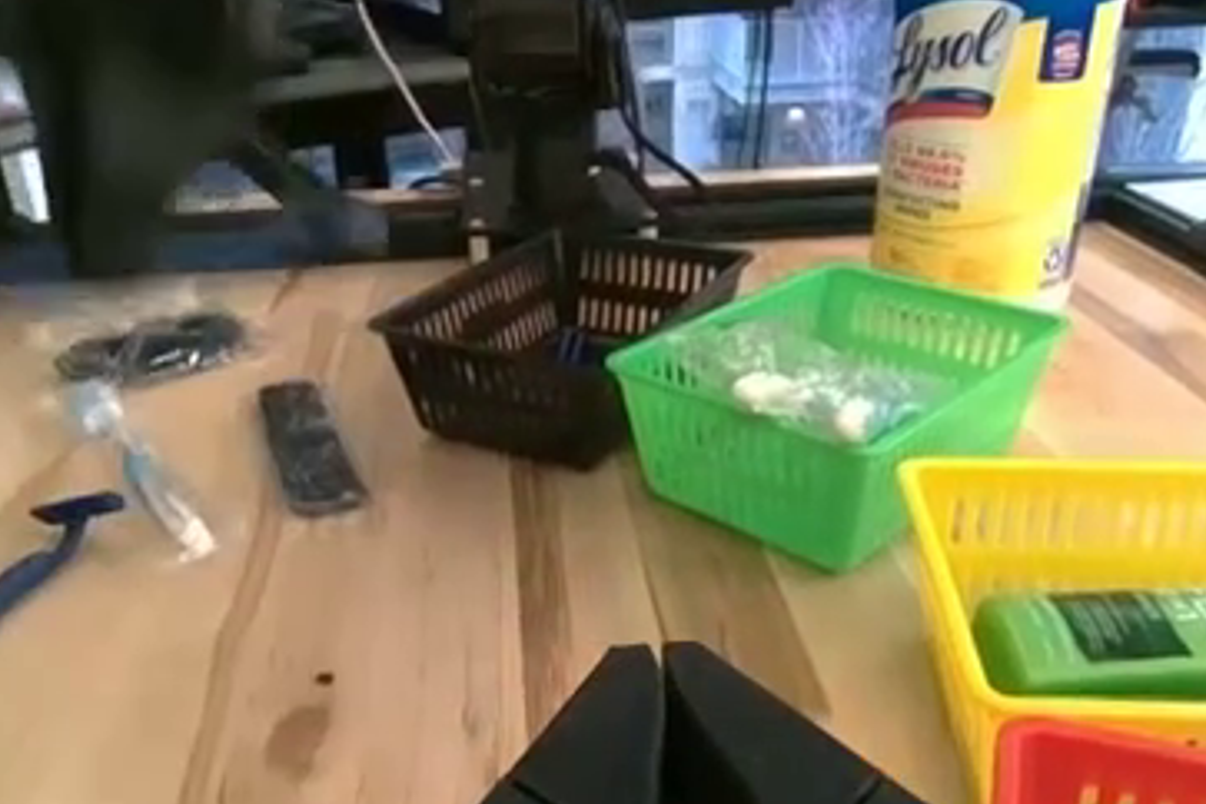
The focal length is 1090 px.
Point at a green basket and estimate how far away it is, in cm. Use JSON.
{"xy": [802, 490], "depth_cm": 35.3}
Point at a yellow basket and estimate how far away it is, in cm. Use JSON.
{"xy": [1054, 523], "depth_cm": 31.7}
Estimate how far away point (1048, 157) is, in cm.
52.4
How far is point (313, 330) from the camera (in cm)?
59.1
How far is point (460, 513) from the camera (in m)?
0.413
